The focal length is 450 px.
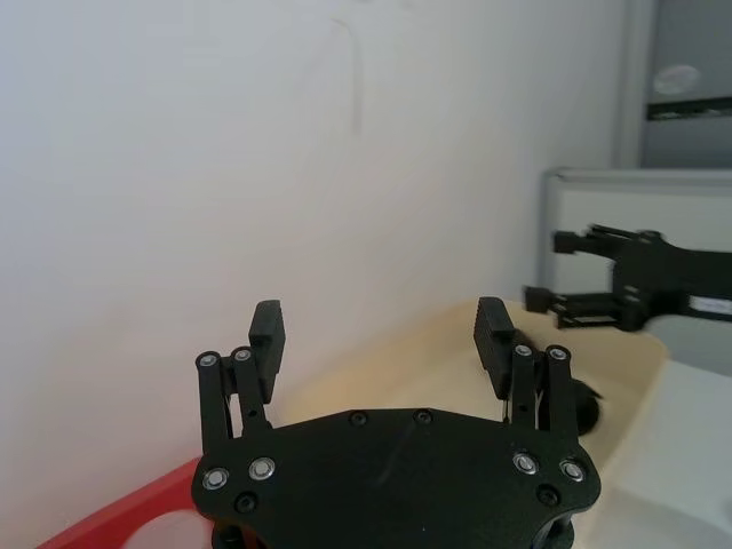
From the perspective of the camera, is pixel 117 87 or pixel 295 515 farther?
pixel 117 87

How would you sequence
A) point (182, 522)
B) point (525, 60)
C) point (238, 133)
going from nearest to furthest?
point (182, 522) < point (238, 133) < point (525, 60)

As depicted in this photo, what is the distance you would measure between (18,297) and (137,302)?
0.07 metres

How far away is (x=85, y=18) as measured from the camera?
0.28 metres

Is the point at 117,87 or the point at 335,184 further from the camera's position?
the point at 335,184

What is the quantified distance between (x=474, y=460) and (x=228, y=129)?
1.117 ft

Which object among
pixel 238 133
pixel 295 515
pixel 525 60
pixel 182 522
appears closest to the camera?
pixel 295 515

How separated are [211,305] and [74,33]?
0.22m

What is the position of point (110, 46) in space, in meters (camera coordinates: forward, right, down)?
(0.295, -0.168, -0.152)

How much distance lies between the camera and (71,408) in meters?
0.32

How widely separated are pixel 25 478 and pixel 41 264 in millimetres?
148

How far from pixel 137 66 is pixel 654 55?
4.128 ft

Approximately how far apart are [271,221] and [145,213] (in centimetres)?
11.5

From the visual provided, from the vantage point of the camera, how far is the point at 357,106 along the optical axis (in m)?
0.48

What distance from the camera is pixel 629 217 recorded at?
0.75 m

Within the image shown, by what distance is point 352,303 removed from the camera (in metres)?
0.52

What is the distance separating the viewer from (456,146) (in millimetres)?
616

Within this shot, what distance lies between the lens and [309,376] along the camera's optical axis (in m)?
0.49

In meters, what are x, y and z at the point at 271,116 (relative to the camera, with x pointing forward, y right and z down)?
(0.400, -0.083, -0.143)

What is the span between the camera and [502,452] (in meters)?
0.11

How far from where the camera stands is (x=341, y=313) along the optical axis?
1.672ft

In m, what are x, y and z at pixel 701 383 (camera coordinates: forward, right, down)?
(0.625, 0.473, 0.151)

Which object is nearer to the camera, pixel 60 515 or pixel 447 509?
pixel 447 509
